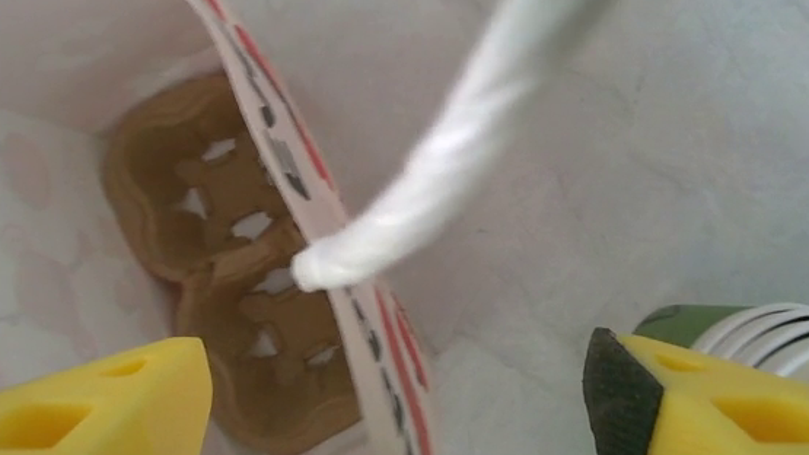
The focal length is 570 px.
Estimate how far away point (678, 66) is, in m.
0.344
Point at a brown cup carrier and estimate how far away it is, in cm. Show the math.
Position in the image: (185, 201)
Edges: (149, 100), (313, 445)
Size in the image = √((313 - 149)² + (445 - 100)²) = 382 px
Actual size ≈ 22.7 cm
Distance from the camera = focal length × actual size / size in the image = 570 × 22.7 / 382 = 33.9 cm
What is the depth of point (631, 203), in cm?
33.6
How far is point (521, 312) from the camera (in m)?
0.333
